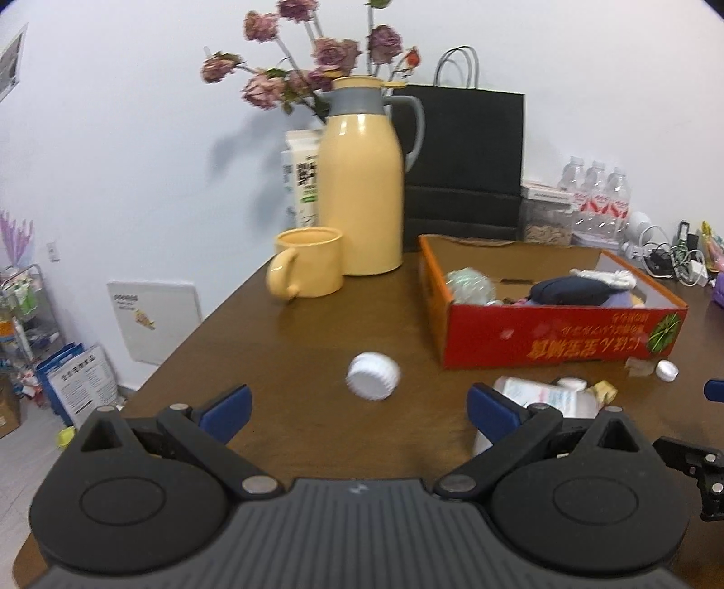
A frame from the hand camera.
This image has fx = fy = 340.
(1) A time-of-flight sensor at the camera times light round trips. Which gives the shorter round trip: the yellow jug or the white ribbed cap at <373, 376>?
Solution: the white ribbed cap
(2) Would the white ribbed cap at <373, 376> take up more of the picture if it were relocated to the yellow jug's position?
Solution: no
